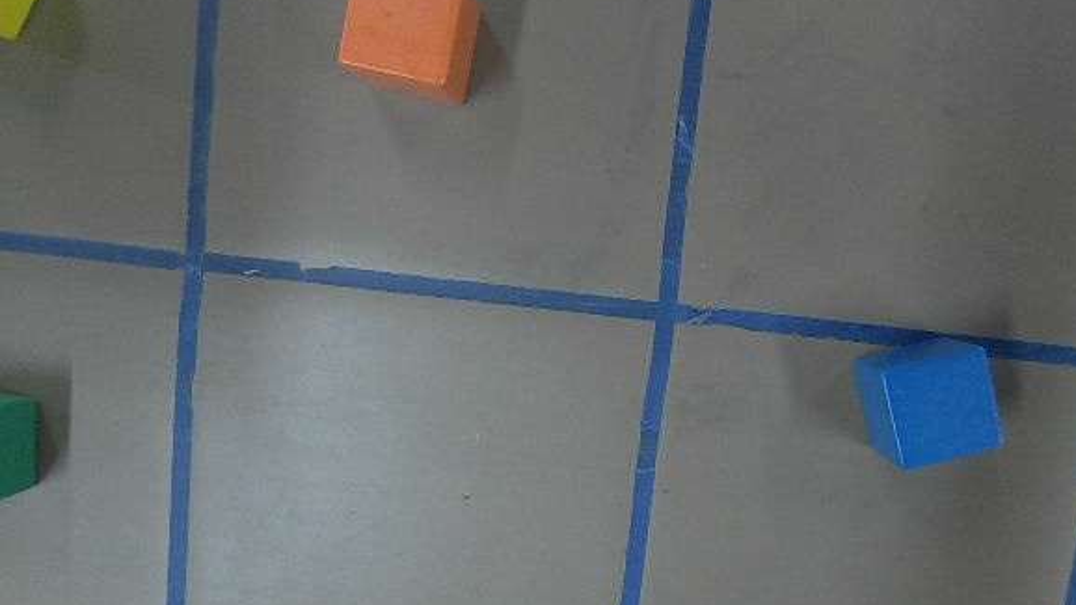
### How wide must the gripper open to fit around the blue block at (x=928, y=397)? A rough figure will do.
About 6 centimeters.

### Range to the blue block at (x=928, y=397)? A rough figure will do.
Roughly 40 centimeters from the viewpoint.

